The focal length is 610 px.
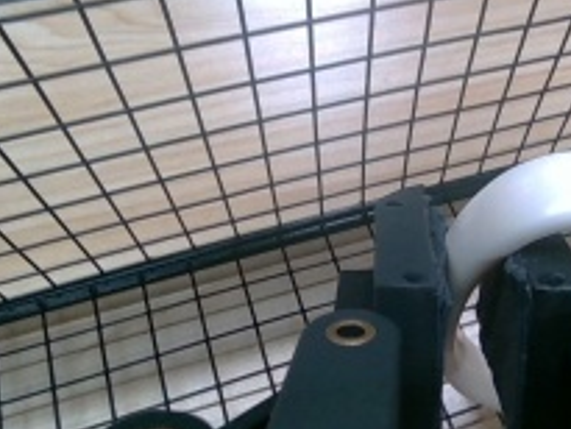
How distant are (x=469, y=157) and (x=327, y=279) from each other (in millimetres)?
64

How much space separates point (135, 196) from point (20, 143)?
43mm

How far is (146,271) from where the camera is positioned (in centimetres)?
17.4

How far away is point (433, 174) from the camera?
192mm

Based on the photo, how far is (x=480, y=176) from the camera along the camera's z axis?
0.183 meters

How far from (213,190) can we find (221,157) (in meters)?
0.013

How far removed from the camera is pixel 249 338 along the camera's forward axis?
6.65 inches

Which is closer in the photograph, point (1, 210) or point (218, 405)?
point (218, 405)

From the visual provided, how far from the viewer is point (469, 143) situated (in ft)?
0.645

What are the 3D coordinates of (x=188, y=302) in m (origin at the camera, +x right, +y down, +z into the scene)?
(-0.026, 0.025, 0.175)

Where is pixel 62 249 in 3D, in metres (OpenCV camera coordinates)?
(-0.063, 0.010, 0.187)

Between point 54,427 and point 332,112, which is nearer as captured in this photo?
point 54,427

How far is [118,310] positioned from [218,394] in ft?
0.123

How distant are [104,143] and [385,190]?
0.091 m

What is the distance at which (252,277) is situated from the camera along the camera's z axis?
178 millimetres

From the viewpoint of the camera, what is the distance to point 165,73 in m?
0.221

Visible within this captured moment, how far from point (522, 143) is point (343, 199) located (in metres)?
0.063

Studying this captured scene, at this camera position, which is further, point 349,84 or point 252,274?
point 349,84

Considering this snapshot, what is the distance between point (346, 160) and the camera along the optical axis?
196 mm

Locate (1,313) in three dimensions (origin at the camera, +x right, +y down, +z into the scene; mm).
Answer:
(-74, 26, 175)

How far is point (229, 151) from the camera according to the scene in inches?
7.92
